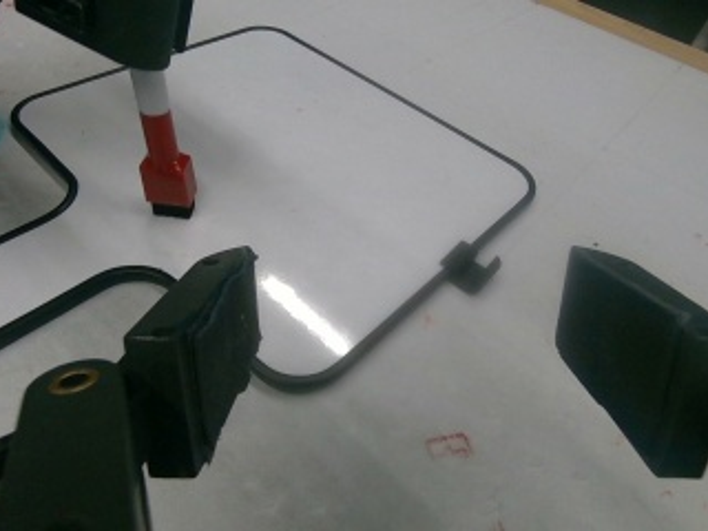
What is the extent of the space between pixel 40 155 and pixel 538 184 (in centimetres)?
22.6

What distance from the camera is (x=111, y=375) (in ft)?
0.21

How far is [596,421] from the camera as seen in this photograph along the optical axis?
15.5 centimetres

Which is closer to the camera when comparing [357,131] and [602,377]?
[602,377]

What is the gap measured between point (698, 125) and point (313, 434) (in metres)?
0.29

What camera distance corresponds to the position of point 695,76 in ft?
1.07

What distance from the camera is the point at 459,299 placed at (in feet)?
0.60

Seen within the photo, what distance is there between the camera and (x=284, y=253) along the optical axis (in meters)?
0.18

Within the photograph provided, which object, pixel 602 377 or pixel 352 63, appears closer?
pixel 602 377

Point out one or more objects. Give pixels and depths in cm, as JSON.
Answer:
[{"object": "small paddle-shaped whiteboard", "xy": [324, 167], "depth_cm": 22.0}, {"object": "small black clip", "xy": [472, 268], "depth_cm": 18.7}]

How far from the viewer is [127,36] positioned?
12.7cm

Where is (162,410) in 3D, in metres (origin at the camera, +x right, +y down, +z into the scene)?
(-0.026, 0.020, 0.066)

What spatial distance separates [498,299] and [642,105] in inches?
7.91

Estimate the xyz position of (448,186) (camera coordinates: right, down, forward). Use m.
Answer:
(0.043, -0.036, 0.220)

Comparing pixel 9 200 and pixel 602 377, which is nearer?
pixel 602 377

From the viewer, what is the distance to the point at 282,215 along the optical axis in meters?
0.20

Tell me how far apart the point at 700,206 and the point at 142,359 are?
0.870 feet

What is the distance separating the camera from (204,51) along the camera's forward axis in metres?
0.28
